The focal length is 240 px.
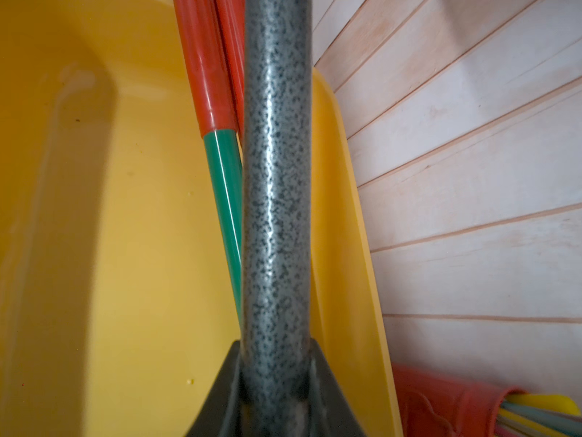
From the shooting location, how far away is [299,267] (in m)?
0.070

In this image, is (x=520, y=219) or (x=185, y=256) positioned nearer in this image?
(x=185, y=256)

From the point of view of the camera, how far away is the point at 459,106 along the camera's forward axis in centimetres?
25.1

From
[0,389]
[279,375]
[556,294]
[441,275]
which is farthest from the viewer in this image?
[441,275]

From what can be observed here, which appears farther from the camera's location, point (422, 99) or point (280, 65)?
point (422, 99)

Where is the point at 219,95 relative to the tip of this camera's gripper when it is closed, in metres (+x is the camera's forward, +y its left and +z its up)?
(0.030, 0.032, 0.109)

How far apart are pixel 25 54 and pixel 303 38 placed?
0.617 feet

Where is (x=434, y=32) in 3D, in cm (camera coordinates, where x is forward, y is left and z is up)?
(27.0, -15.3, 18.7)

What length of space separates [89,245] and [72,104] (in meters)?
0.104

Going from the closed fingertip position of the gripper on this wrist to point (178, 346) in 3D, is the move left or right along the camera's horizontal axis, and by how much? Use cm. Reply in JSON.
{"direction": "left", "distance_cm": 7.7}

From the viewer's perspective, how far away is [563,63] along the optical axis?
196 mm

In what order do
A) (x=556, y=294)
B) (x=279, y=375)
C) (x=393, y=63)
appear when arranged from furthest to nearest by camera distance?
1. (x=393, y=63)
2. (x=556, y=294)
3. (x=279, y=375)

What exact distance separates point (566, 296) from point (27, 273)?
37.0 cm

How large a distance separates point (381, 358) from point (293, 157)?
0.567 ft

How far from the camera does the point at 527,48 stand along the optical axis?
0.213m

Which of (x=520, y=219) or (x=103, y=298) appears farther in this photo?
(x=520, y=219)

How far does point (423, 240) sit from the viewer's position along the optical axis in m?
0.275

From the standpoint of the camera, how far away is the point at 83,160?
0.172 metres

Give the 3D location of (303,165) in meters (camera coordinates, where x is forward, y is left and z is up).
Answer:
(0.071, -0.003, 0.014)

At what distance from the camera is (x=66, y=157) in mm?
167

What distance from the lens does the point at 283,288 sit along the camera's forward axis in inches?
2.68

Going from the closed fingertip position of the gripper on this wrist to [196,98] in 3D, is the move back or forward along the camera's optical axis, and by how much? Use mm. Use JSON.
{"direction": "forward", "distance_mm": 31}

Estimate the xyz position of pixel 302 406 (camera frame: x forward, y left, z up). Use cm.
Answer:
(6.5, -0.3, -4.6)

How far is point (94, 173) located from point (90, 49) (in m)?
0.085

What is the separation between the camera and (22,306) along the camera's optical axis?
0.137m

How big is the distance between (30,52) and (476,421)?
1.193ft

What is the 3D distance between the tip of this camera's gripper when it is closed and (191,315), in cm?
11.5
